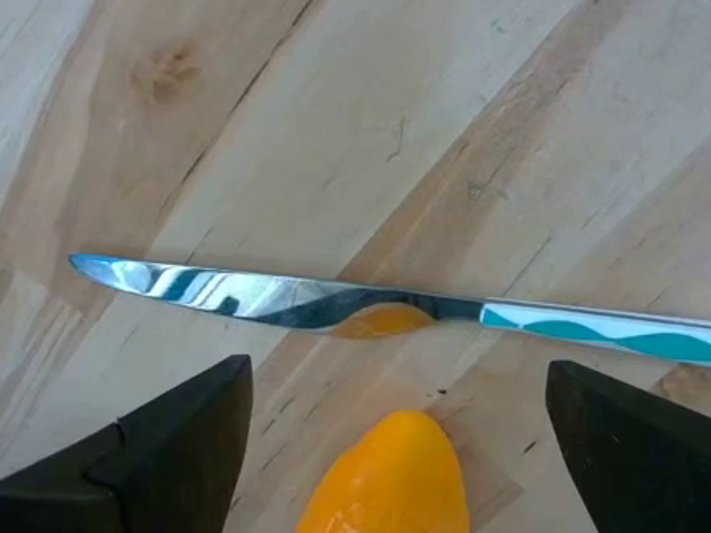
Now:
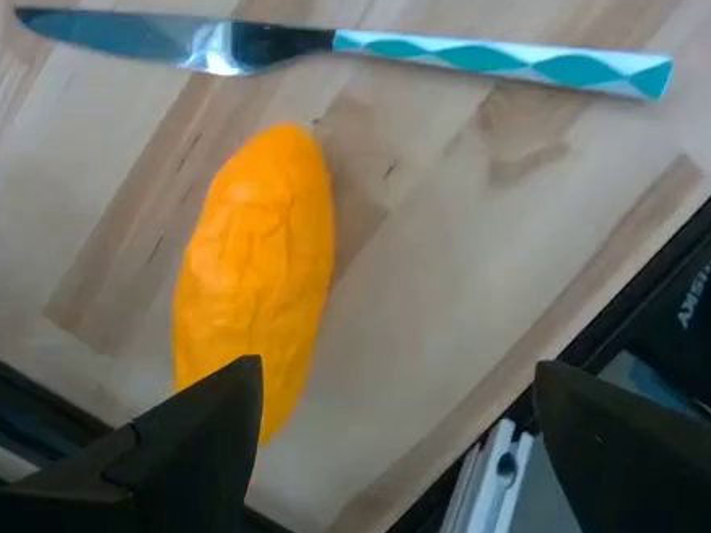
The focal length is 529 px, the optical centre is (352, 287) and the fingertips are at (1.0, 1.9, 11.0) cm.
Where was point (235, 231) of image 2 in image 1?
out of view
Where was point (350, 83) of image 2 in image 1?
[491, 352]
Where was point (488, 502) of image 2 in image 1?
out of view
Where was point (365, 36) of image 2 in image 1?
[523, 313]
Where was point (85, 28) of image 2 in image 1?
[156, 278]
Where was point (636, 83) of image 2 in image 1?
out of view
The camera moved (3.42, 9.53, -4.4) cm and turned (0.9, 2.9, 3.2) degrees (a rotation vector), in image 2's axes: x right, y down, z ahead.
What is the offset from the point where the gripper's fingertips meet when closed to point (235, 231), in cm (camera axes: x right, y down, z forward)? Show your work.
Same point in image 1: out of view, so can't triangulate
Estimated depth ≈ 16.3 cm
Right of the camera = (x - centre x) × depth / focal length = (235 - 352) × 16.3 / 529 = -3.6 cm
Down from the camera = (y - centre y) × depth / focal length = (231 - 287) × 16.3 / 529 = -1.7 cm
From the fingertips = (right, down, depth) - fingertips = (-3.6, -1.7, 16.3) - (1.0, 1.9, 11.0) = (-4.6, -3.6, 5.3) cm
Is that point where the fingertips would close? no
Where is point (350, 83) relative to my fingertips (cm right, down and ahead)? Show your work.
Same point in image 1: (491, 352)
Lens distortion: small
With the camera's turn undone = (491, 352) rotated by (-0.9, -2.9, -3.2) degrees = (467, 353)
Parallax in y = 353 - 83 = 270 px
Pixels from centre = 353 - 287 = 66 px
Depth = (focal length × move down - pixels from centre × move ahead) / parallax = (529 × 9.53 - 66 × (-4.4)) / 270 = (5041.37 - (-290.4)) / 270 = 5331.77 / 270 = 19.7 cm
Right of the camera = (x - centre x) × depth / focal length = (350 - 352) × 19.7 / 529 = -0.1 cm
Down from the camera = (y - centre y) × depth / focal length = (83 - 287) × 19.7 / 529 = -7.6 cm
From the fingertips = (right, down, depth) - fingertips = (-0.1, -7.6, 19.7) - (1.0, 1.9, 11.0) = (-1.1, -9.5, 8.7) cm
Is that point where the fingertips would close? no
